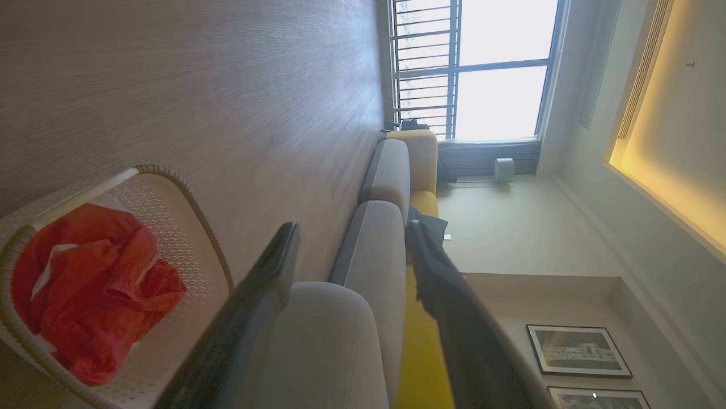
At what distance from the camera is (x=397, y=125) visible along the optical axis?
11.529 feet

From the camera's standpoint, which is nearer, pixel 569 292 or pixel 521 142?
pixel 569 292

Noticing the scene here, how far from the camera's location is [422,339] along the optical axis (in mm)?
1595

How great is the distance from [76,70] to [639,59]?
3546mm

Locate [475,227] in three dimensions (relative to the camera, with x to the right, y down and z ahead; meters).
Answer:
(1.211, 0.329, 2.934)

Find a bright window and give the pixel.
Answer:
(499, 69)

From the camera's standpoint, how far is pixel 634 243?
232.9cm

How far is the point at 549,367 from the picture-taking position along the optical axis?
75.79 inches

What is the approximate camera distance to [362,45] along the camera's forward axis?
230.1 centimetres

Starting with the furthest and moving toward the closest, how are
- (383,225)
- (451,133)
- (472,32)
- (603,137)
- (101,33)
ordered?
(451,133) → (472,32) → (603,137) → (383,225) → (101,33)

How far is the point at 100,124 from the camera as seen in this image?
40.8 cm

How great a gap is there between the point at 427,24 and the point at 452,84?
2.545 ft

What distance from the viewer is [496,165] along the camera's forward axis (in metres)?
3.58

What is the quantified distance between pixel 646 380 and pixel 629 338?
0.32 meters

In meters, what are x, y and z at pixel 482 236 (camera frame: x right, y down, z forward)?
(1.226, 0.406, 2.801)

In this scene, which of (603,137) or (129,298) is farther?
(603,137)

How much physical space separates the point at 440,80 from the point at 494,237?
81.67 inches

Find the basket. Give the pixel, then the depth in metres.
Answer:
(171,188), 0.386 metres

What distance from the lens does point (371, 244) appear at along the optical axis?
5.053ft
